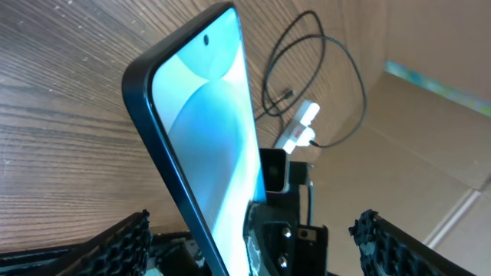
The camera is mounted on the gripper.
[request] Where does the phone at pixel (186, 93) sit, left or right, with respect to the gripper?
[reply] Left.
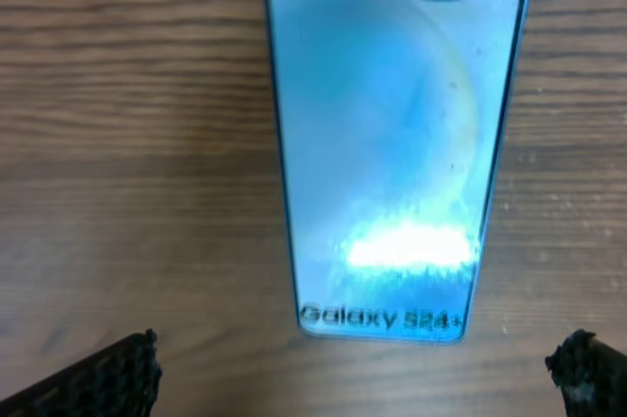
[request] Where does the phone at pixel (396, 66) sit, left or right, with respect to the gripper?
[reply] Right.
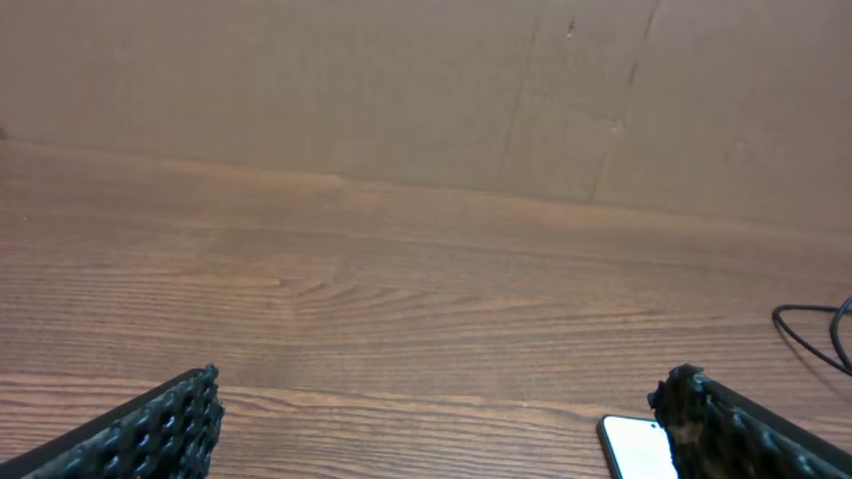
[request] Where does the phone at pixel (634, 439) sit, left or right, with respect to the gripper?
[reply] Right.
